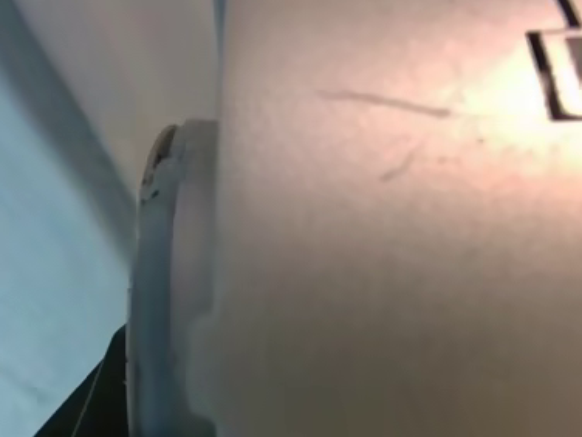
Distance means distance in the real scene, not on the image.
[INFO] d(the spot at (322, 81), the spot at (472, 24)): 1.7 centimeters.
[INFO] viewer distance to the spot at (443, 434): 5.6 centimeters.
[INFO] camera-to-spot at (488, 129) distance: 6.1 centimeters.
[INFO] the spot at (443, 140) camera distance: 6.1 centimeters.
